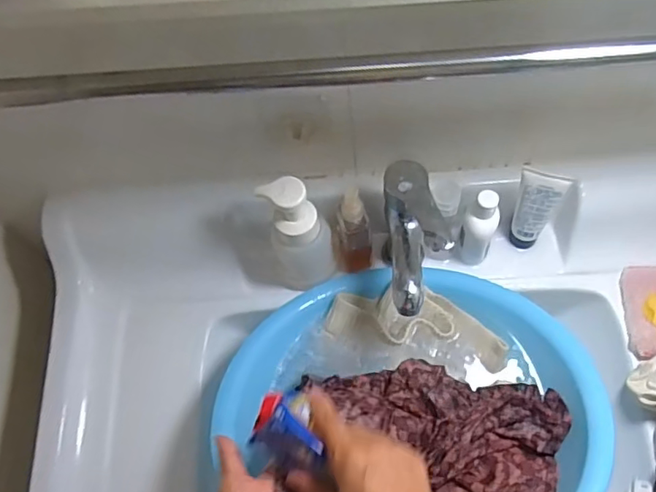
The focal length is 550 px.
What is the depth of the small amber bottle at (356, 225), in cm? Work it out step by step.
Edges: (348, 188), (358, 271)
Actual span ≈ 9.1 cm
Span in pixels = √((358 - 348)² + (271 - 188)²) = 84 px
Distance = focal length × actual span / span in pixels = 550 × 9.1 / 84 = 59.6 cm
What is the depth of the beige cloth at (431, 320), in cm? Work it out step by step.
Edges: (329, 310), (509, 352)
Actual span ≈ 21.0 cm
Span in pixels = √((509 - 329)² + (352 - 310)²) = 185 px
Distance = focal length × actual span / span in pixels = 550 × 21.0 / 185 = 62.4 cm
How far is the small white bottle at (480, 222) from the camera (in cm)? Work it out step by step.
Edges: (489, 189), (470, 265)
Actual span ≈ 8.8 cm
Span in pixels = √((489 - 470)² + (265 - 189)²) = 78 px
Distance = focal length × actual span / span in pixels = 550 × 8.8 / 78 = 62.1 cm
